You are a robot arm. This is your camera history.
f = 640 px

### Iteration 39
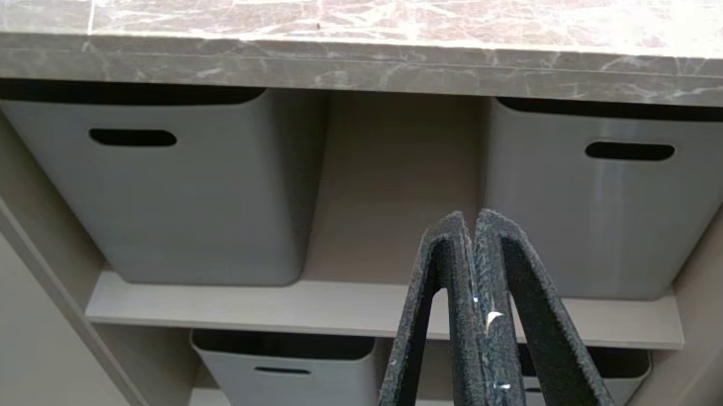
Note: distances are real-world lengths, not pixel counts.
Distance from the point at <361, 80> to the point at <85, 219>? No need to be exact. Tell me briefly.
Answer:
It's about 43 centimeters.

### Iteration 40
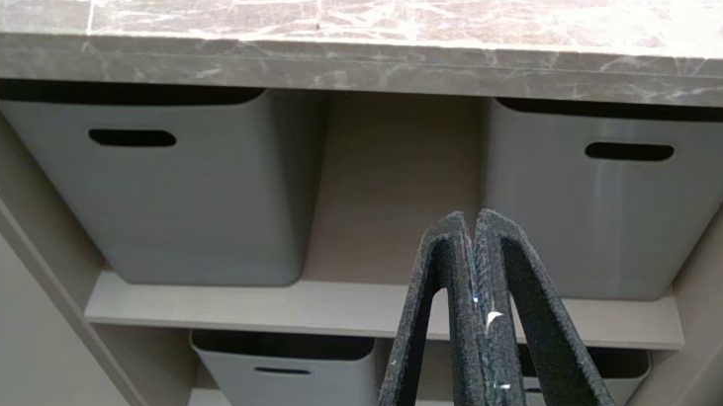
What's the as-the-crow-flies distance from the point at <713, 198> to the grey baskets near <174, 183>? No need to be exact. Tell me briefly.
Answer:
About 53 centimeters, straight-line.
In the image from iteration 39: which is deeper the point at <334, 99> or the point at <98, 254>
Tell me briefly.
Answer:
The point at <334, 99> is deeper.
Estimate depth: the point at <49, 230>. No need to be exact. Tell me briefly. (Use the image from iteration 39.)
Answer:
It's roughly 73 centimeters from the lens.
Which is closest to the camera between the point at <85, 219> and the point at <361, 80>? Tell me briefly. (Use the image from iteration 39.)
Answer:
The point at <361, 80> is closer.
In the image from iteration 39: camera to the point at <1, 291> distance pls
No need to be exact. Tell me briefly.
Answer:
Around 75 centimeters.
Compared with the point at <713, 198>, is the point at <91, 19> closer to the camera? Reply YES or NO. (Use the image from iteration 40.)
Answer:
YES.
